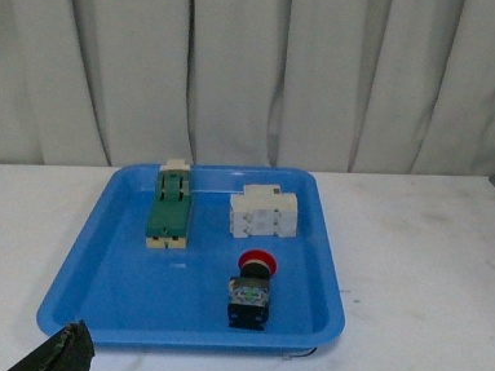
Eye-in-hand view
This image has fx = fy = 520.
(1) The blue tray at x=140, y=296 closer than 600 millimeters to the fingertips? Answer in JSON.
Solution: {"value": true}
